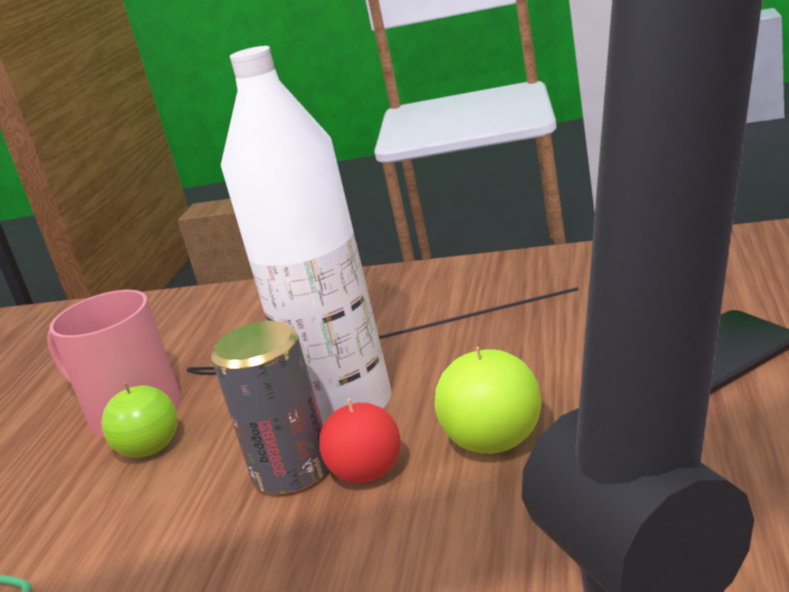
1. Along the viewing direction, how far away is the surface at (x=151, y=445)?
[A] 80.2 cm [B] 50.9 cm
[A] 80.2 cm
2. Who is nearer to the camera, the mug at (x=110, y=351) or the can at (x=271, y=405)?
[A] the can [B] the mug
[A] the can
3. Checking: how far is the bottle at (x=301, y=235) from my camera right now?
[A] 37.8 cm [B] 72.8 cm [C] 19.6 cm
[B] 72.8 cm
